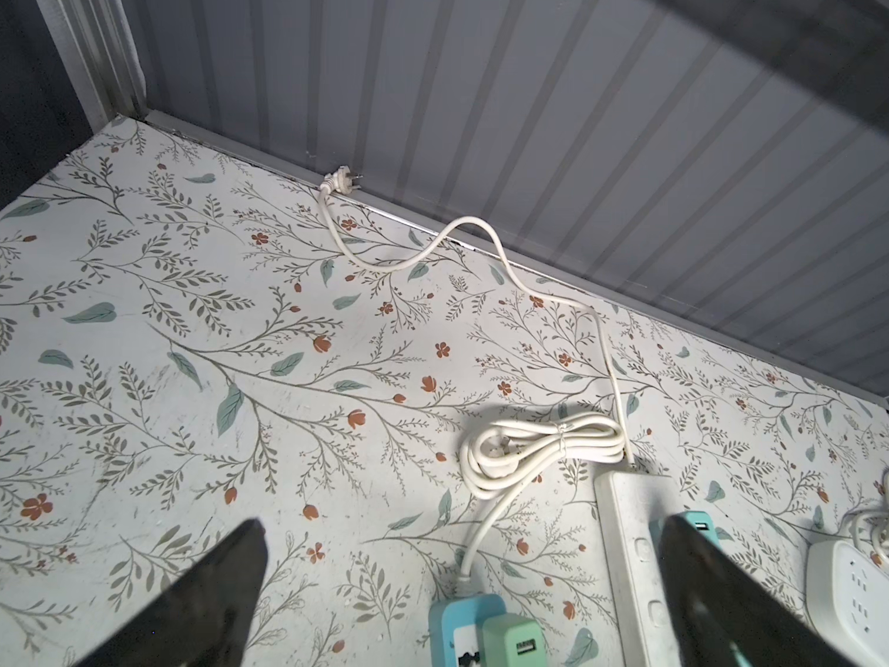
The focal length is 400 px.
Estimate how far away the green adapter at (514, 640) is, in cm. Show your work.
Physical size ≈ 3.8 cm
Edges: (482, 640), (544, 640)
Size in pixels = 544 − 482 = 62 px
Distance from the camera = focal length × physical size ÷ size in pixels = 400 × 3.8 ÷ 62 = 24.5 cm
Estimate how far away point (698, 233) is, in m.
0.490
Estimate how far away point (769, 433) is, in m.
0.505
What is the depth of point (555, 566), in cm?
33.6
